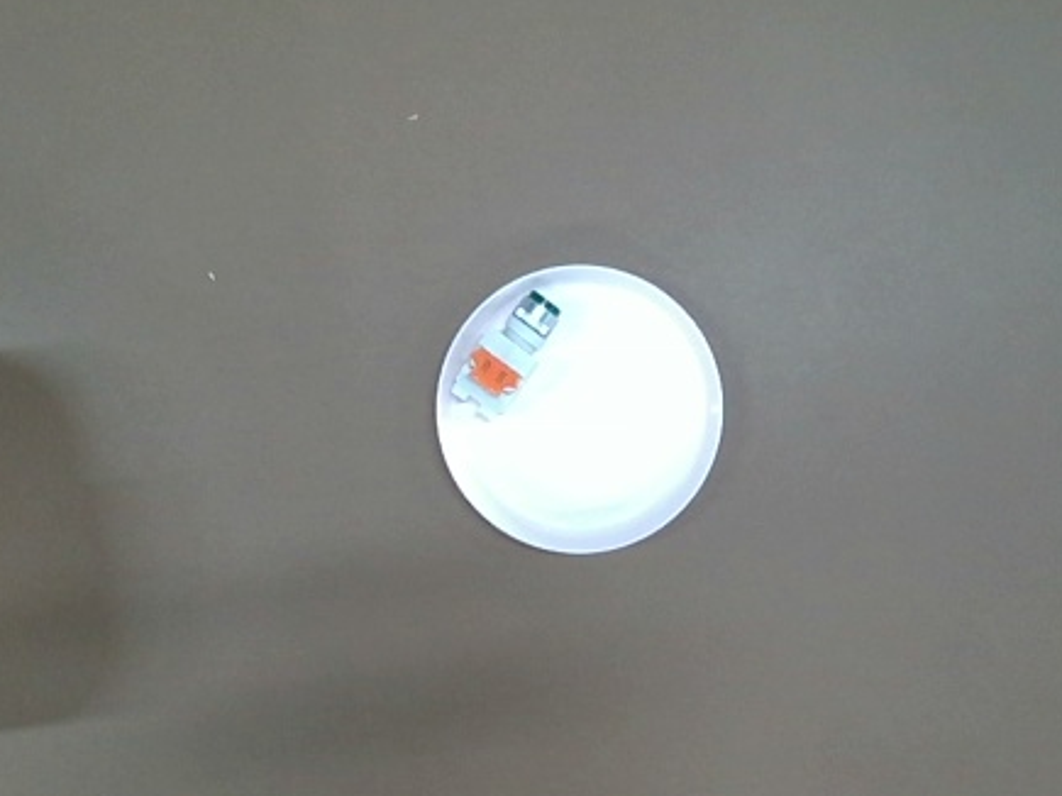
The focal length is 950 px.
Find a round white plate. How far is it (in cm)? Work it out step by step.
Location: (604, 445)
Opposite edges: (579, 267), (579, 553)
Span in the image = 553 − 267 = 286 px
Actual span ≈ 18.5 cm
Depth = focal length × actual span ÷ span in the image = 950 × 18.5 ÷ 286 = 61.5 cm
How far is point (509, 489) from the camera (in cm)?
62.8
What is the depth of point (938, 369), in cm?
61.9
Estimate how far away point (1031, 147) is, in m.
0.602
